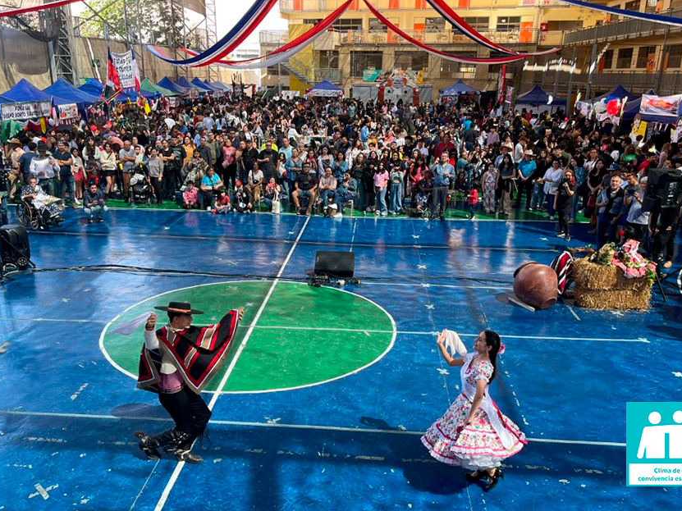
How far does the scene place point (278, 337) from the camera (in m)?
9.33

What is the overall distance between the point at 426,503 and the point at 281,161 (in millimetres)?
13962

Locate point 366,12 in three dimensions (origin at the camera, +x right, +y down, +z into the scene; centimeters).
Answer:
(253, -2416, 5666)

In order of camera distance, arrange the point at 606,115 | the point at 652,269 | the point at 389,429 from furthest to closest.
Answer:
1. the point at 606,115
2. the point at 652,269
3. the point at 389,429

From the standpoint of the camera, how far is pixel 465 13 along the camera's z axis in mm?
55675

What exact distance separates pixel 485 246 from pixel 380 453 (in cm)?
903

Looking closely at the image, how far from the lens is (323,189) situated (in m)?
17.5

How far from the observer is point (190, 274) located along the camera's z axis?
12.2 metres

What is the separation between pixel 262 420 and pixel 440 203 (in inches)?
446

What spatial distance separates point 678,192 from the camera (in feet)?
37.3

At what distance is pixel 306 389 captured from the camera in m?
7.79

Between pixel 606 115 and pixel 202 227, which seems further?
pixel 606 115

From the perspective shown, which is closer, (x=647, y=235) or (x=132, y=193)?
(x=647, y=235)

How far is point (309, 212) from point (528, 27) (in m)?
44.9

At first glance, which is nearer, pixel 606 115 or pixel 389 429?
pixel 389 429

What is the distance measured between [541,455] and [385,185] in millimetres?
11809

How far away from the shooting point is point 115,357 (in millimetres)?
8583

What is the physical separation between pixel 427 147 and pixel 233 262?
11175 mm

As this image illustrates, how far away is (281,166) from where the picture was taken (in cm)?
1820

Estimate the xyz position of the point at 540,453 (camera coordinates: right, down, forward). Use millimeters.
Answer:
(2270, 2262, 6490)

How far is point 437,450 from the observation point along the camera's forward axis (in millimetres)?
5863

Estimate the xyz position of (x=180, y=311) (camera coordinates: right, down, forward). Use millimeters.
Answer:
(-1604, 557, 5667)

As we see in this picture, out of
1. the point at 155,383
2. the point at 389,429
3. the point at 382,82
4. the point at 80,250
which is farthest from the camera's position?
the point at 382,82
